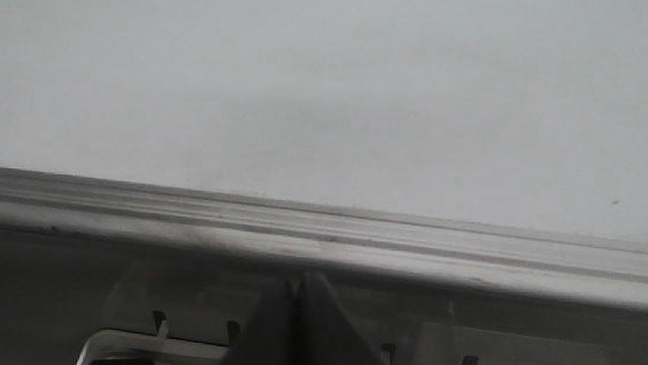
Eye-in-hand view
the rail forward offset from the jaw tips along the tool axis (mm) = 84
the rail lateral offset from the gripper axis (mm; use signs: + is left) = 1
